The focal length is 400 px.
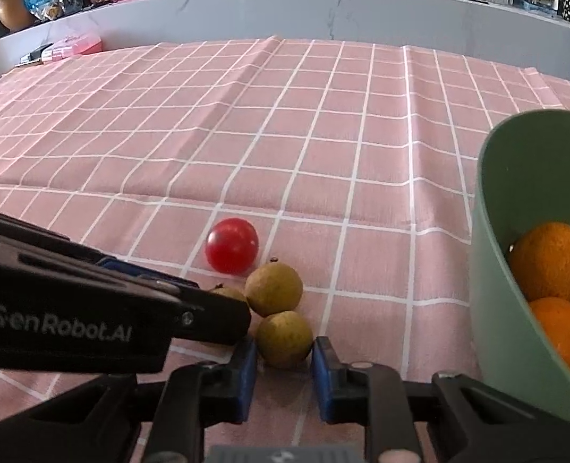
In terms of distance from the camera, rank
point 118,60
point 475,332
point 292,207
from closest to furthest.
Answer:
point 475,332 → point 292,207 → point 118,60

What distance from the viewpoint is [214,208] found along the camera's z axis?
0.806ft

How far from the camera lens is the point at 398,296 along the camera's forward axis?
0.19 meters

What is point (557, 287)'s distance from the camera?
0.471ft

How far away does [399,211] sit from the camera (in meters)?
0.23

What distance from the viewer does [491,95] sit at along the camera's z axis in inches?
14.01

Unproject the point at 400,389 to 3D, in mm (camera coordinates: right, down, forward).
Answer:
(26, 36, 83)

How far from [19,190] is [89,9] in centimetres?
191.5

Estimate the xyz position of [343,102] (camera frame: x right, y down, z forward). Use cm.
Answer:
(5.2, -11.6, 34.1)

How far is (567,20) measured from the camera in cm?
120.3

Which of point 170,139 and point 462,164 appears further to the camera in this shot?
point 170,139

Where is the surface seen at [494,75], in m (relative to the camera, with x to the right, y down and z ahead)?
(0.246, -0.187, 0.397)

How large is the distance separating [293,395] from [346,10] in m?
1.59

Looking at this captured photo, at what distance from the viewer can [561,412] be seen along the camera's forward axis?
0.239 ft

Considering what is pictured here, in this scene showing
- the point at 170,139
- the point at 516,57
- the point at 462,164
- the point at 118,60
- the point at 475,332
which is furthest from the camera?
the point at 516,57

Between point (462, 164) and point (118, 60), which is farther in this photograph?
point (118, 60)

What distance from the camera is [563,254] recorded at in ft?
0.48

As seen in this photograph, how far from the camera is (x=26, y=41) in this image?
1790mm

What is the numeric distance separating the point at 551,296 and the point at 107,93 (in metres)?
0.46

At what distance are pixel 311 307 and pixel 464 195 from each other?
5.24 inches

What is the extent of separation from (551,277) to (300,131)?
0.21 meters

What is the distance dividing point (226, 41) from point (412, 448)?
54.6cm
